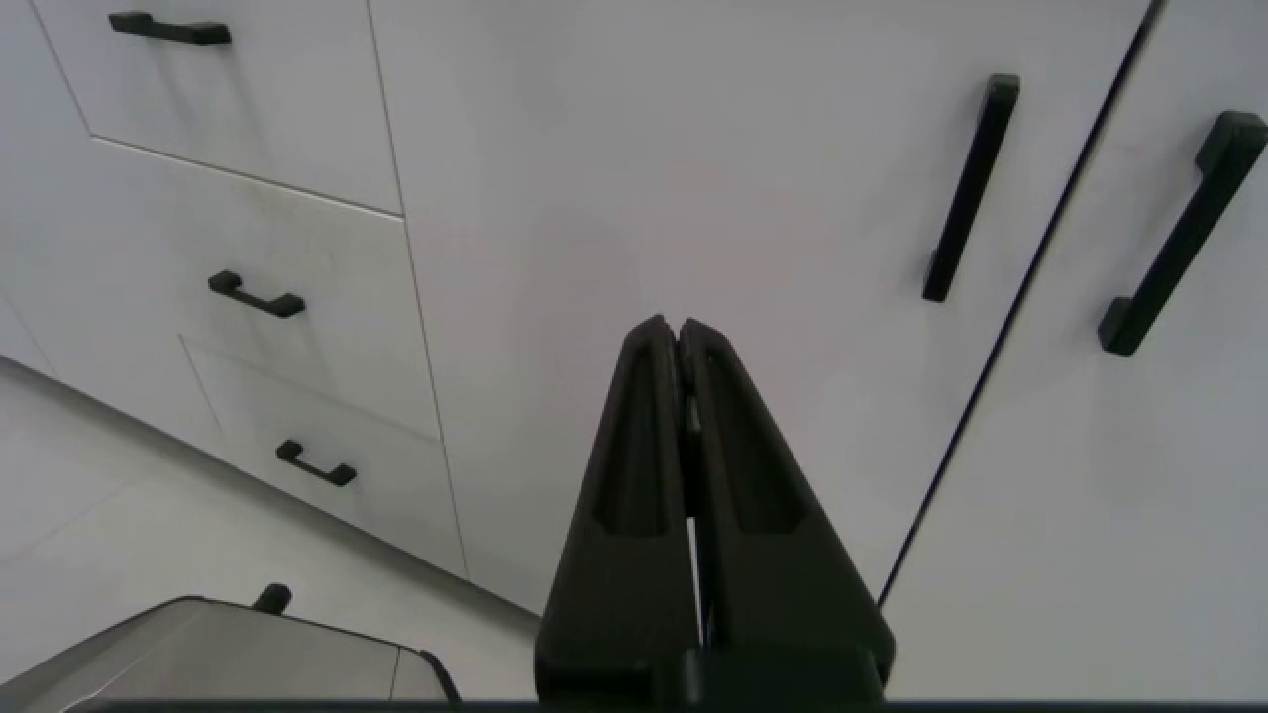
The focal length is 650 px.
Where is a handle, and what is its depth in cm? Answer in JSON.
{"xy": [1005, 86], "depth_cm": 24.1}
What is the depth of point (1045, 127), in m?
0.260
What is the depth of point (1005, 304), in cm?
30.2
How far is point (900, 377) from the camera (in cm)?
35.0
